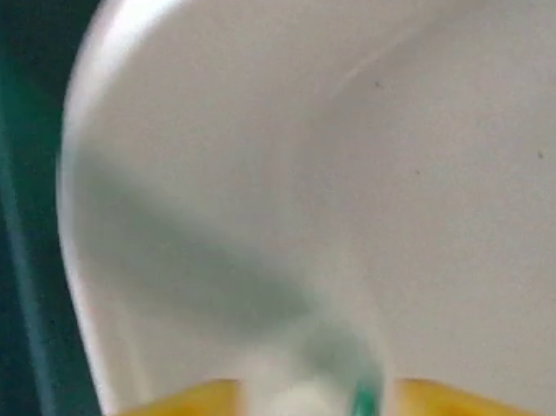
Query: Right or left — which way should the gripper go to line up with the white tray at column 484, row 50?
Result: right
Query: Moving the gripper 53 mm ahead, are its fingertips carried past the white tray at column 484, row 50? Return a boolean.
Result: false
